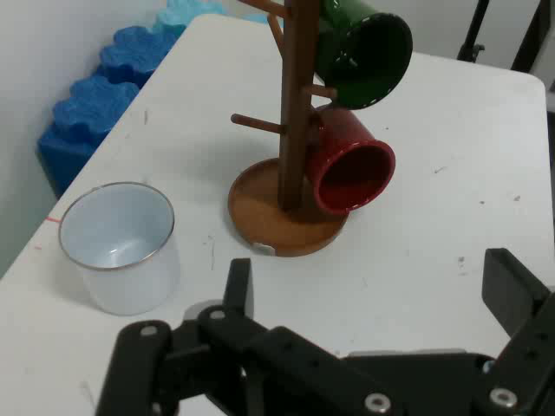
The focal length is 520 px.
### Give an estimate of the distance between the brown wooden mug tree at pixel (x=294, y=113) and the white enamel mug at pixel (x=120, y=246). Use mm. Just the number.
247

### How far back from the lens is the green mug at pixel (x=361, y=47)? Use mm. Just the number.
511

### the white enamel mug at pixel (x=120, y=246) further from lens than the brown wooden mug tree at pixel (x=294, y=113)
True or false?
true

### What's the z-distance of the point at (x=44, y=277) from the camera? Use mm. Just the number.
577

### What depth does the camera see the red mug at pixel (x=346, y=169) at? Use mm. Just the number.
628

